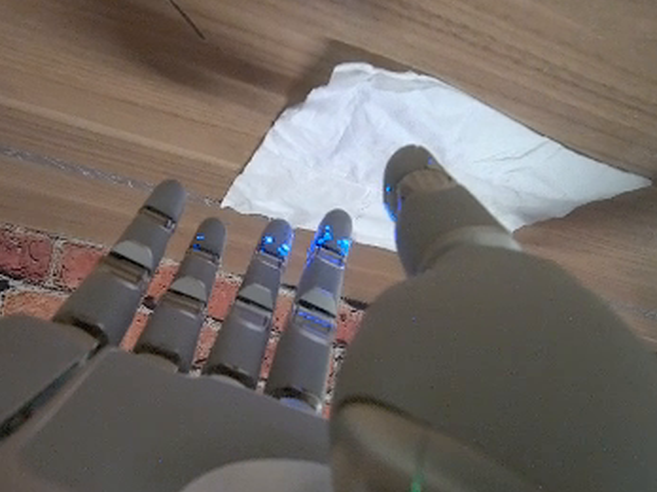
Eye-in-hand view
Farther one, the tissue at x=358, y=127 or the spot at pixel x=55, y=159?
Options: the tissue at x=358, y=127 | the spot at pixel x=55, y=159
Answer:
the spot at pixel x=55, y=159
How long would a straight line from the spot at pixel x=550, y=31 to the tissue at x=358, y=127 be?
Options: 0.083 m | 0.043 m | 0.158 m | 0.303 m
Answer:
0.083 m
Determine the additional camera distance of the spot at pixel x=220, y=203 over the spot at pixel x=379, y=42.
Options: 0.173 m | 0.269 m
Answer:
0.173 m
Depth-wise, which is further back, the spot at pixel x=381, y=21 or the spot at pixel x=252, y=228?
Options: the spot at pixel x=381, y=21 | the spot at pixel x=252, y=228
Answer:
the spot at pixel x=252, y=228
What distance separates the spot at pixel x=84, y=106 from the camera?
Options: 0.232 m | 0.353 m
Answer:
0.232 m
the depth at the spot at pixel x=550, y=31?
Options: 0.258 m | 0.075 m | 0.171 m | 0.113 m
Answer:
0.171 m
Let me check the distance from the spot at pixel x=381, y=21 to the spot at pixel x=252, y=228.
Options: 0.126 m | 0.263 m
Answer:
0.263 m
